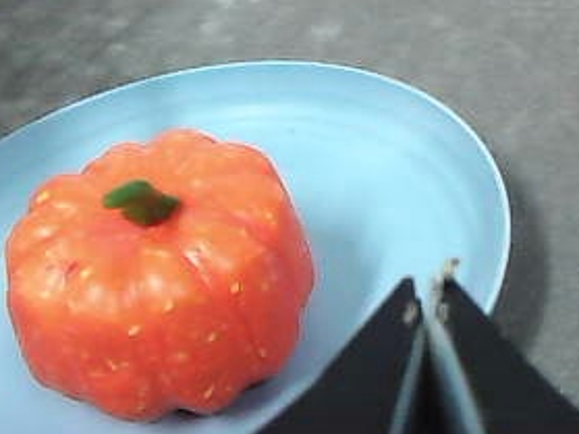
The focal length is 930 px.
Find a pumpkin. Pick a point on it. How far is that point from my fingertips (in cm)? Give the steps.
Where the fingertips would meet: at (426, 302), depth: about 13.4 cm
Pumpkin: at (158, 268), depth: about 22.6 cm
Forward = object depth - fingertip depth = 22.6 - 13.4 = 9.2 cm
Right of the fingertips: about -6.5 cm
Down from the fingertips: about 1.0 cm
Total distance = sqrt(forward^2 + right^2 + down^2) = sqrt(9.2^2 + (-6.5)^2 + 1.0^2) = 11.3 cm
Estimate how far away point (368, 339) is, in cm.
10.7
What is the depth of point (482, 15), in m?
0.422
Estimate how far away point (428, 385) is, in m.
0.110
